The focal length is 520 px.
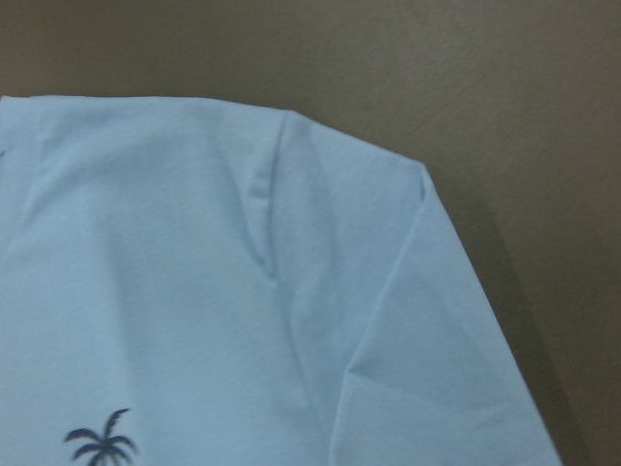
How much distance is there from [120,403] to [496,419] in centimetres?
16.4

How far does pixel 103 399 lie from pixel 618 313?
225 millimetres

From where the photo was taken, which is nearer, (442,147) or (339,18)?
(442,147)

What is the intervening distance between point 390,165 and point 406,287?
5.6 cm

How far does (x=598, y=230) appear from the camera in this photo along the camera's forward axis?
0.696ft

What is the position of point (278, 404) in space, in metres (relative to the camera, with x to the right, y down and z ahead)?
(-0.014, 0.073, 0.218)

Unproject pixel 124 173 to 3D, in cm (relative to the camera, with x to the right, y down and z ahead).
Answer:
(-9.5, -3.0, 26.0)

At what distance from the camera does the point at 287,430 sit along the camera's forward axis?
21.5 cm

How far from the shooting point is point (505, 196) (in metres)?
0.222

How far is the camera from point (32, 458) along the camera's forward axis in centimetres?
24.1

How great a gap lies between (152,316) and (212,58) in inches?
5.23

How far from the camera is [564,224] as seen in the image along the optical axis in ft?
0.707

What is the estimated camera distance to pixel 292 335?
22.2 cm

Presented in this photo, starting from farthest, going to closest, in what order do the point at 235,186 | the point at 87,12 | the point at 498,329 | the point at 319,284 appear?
the point at 87,12 > the point at 235,186 > the point at 319,284 > the point at 498,329

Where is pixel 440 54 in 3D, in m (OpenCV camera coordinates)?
(0.060, -0.082, 0.240)

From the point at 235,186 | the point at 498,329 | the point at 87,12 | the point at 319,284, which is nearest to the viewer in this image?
the point at 498,329

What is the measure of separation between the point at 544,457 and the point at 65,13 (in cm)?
32.1

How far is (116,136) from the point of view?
265 millimetres

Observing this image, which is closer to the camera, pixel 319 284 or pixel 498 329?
pixel 498 329

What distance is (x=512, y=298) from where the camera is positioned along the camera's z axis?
0.214 m

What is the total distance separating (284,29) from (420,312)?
153 millimetres

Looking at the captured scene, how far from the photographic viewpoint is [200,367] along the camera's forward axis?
0.756 ft

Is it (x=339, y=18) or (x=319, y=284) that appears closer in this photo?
(x=319, y=284)
